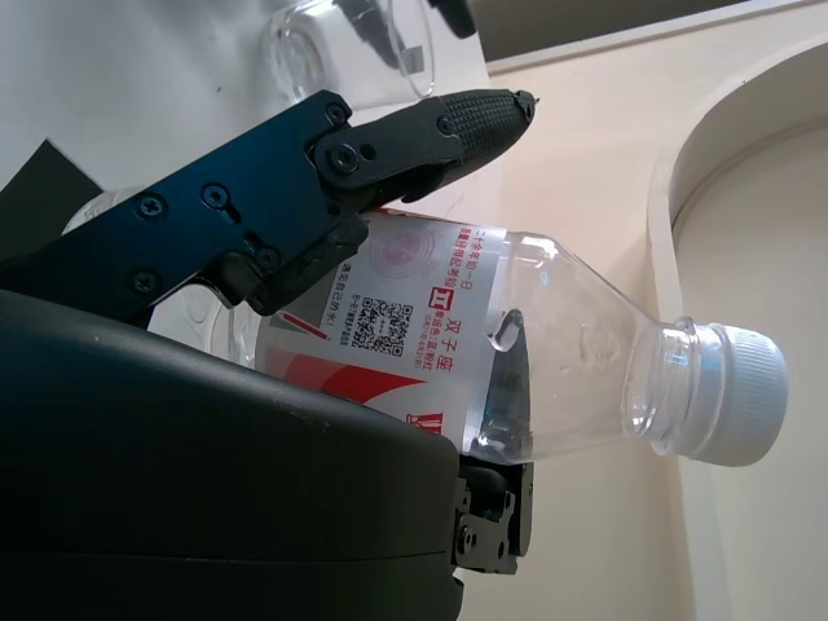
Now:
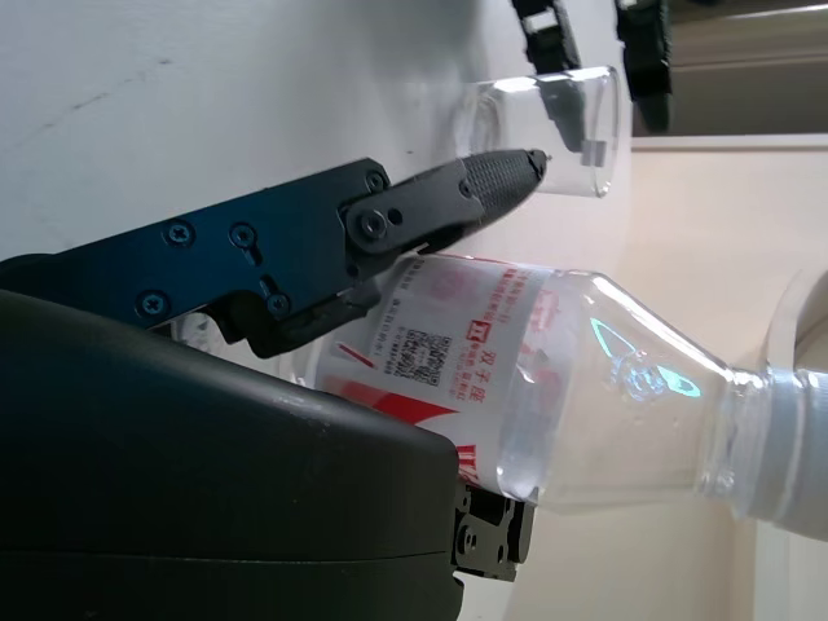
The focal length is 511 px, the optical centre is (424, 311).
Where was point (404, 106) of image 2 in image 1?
[200, 42]
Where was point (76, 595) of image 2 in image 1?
on the gripper
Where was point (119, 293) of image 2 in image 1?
on the gripper
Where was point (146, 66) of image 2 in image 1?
out of view
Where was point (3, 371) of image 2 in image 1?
on the gripper
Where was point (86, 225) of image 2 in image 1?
out of view
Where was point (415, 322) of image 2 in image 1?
moved
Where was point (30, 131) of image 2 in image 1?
out of view
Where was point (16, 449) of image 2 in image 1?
on the gripper
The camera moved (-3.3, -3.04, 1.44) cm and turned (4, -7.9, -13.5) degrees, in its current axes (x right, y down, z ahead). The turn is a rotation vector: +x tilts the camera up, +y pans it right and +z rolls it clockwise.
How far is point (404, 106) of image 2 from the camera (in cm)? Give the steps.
Match in image 1: (200, 42)
Lens distortion: small
Without the rotation = (200, 42) rotated by (-4, 7.9, 13.5) degrees = (344, 62)
Parallax in x = 344 − 404 = -60 px
Pixels from centre = 344 − 424 = -80 px
Depth = (focal length × move right − pixels from centre × move ahead) ÷ parallax = (511 × (-3.3) − (-80) × 1.44) ÷ (-60) = (-1686.3 − (-115.2)) ÷ (-60) = -1571.1 ÷ (-60) = 26.2 cm
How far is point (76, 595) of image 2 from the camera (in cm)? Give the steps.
Match in image 1: it moves with the camera, so can't triangulate
Depth by eye ≈ 4.7 cm
